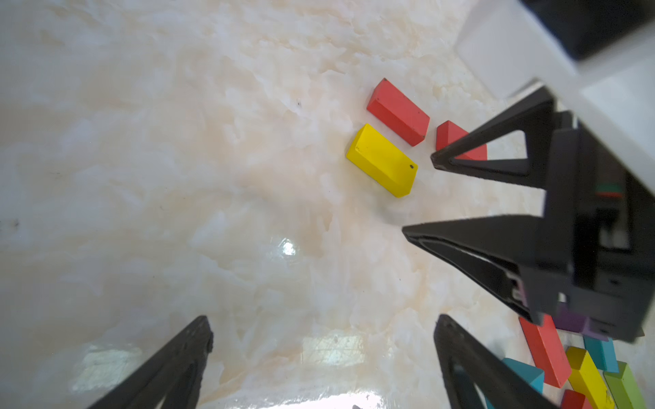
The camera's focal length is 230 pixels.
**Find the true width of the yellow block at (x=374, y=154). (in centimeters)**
3.3 centimeters

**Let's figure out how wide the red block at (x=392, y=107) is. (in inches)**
1.3 inches

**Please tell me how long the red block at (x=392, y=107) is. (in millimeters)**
62 millimeters

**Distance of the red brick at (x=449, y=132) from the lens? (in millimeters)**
233 millimeters

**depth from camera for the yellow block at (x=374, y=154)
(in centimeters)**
18.6 centimeters

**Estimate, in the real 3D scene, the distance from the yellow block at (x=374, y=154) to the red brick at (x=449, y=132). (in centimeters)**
10.2 centimeters

